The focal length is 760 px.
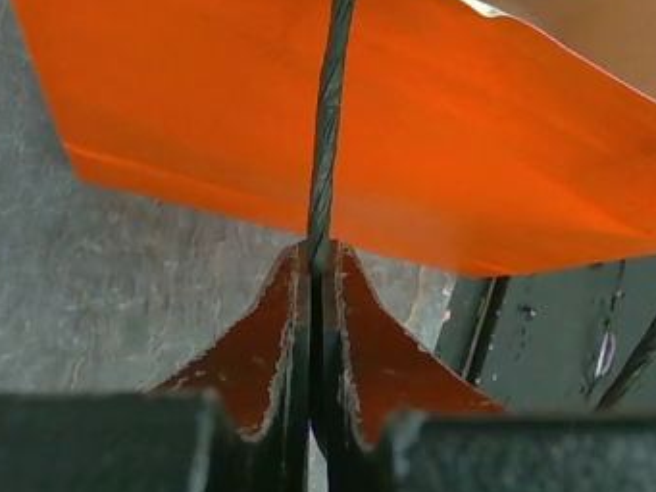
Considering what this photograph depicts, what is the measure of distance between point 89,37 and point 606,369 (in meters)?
0.324

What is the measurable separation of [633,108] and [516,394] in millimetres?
272

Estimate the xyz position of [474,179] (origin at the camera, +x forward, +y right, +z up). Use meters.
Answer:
(0.223, 0.043, 0.020)

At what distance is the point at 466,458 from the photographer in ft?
0.109

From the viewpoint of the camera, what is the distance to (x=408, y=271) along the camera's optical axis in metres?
0.396

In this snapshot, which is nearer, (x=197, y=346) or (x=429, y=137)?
(x=429, y=137)

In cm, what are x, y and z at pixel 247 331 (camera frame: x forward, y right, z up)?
(10.2, -1.1, -1.1)

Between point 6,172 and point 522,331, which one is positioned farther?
point 522,331

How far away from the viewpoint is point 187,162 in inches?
11.50

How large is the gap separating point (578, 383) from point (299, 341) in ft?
1.114

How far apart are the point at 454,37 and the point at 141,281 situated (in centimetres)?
26.2

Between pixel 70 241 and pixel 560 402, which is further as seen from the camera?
pixel 560 402

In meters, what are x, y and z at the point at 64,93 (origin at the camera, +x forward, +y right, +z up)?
(0.244, -0.087, 0.050)

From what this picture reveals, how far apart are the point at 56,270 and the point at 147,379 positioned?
0.068 m

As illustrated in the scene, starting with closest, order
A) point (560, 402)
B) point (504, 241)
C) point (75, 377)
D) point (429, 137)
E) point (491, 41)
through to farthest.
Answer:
1. point (491, 41)
2. point (429, 137)
3. point (504, 241)
4. point (75, 377)
5. point (560, 402)

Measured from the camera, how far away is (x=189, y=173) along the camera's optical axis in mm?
309

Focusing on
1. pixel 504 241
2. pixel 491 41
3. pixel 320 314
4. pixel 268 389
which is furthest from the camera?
pixel 504 241

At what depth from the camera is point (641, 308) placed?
416 millimetres

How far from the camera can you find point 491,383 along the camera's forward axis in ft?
1.302

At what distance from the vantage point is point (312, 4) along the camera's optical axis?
147 mm

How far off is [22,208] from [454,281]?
8.66 inches

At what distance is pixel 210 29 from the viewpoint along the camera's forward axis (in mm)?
169

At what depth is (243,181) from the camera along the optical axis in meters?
0.303
